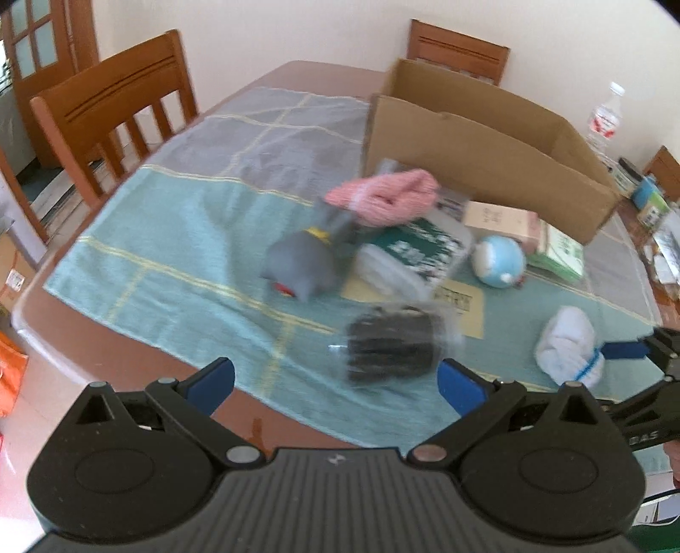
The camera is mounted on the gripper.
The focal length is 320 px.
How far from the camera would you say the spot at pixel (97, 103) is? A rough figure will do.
It's roughly 15 in from the lens.

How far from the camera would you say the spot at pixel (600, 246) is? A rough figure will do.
It's roughly 13 in from the lens.

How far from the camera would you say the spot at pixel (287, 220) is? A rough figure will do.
It's roughly 11 in from the lens.

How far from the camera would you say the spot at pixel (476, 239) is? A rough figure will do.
It's roughly 11 in from the lens.

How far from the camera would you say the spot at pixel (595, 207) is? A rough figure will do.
It's roughly 10 in from the lens.

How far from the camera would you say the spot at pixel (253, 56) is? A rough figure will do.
It's roughly 43 in from the lens.

